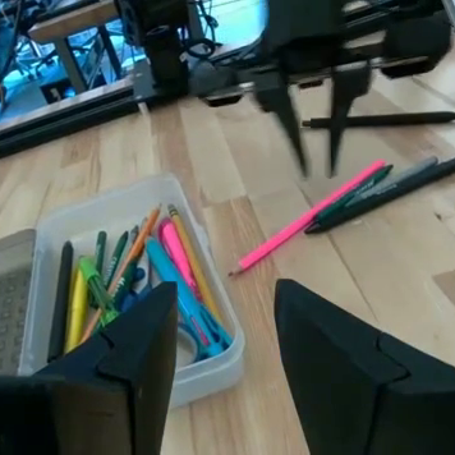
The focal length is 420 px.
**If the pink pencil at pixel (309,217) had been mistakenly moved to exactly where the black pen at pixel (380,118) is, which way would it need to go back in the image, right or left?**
left

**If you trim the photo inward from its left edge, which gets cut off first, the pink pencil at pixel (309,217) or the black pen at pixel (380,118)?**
the pink pencil

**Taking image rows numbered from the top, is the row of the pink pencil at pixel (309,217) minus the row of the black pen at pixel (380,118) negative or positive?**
positive

